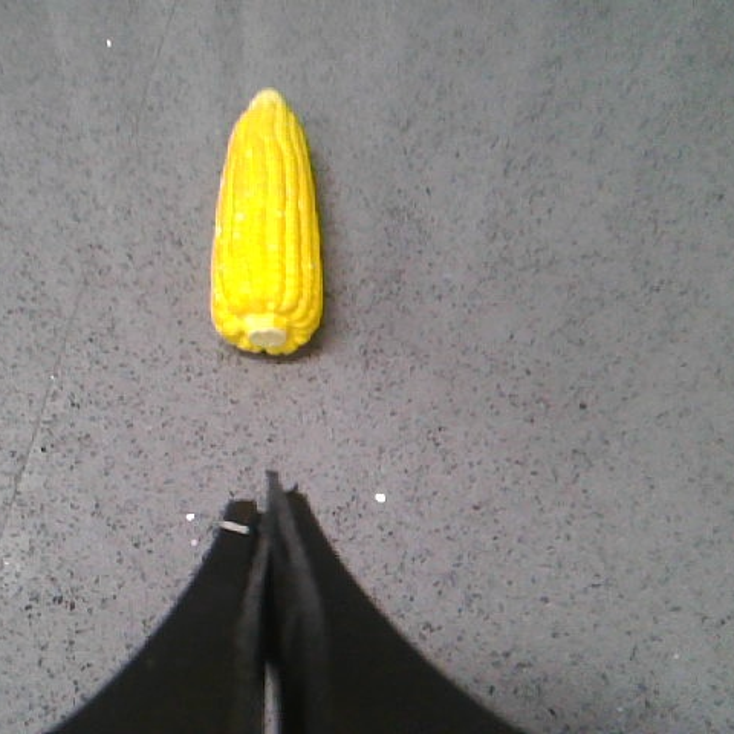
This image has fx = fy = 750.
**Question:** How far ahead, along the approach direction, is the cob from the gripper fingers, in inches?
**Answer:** Approximately 8.7 inches.

